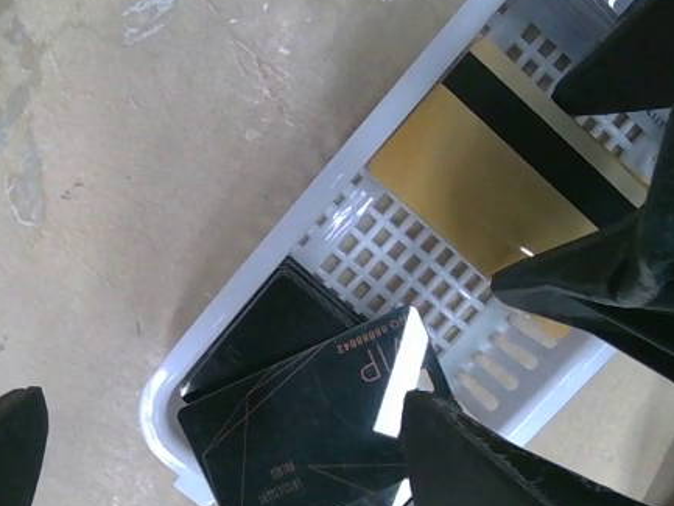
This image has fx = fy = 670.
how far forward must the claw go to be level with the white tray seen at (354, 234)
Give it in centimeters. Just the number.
9.7

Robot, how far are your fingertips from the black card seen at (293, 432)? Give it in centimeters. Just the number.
7.6

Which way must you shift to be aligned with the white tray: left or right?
right

